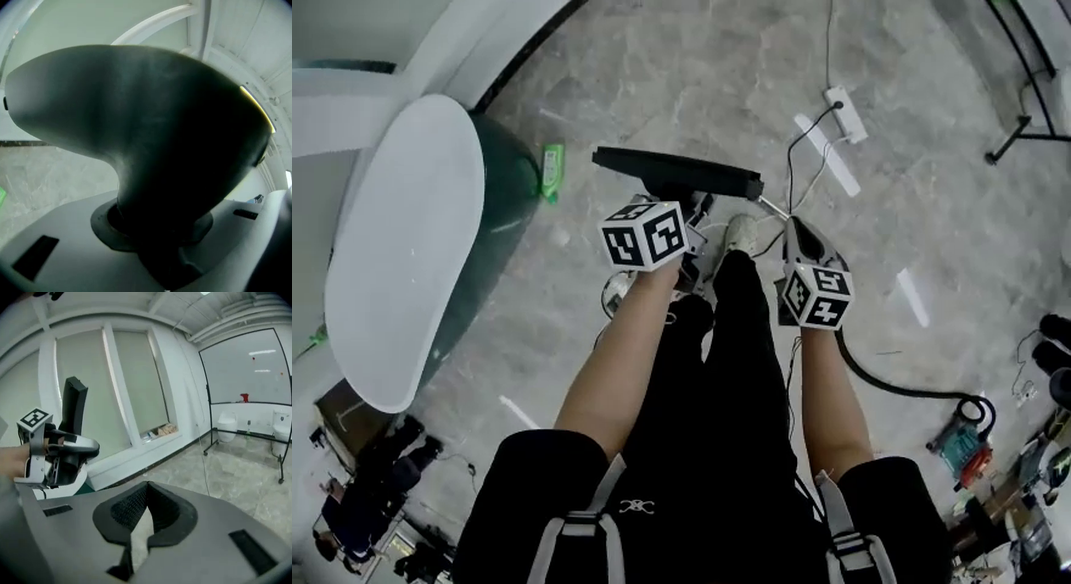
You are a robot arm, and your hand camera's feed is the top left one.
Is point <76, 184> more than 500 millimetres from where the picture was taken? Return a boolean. true
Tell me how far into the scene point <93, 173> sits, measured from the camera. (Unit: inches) Maybe 39.5 inches.
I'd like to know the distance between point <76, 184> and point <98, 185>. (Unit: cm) Estimated: 25.6 centimetres.
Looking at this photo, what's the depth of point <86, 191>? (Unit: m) Roughly 0.753 metres.
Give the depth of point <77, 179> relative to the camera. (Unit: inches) That's 30.6 inches.
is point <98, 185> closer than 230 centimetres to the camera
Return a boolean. true
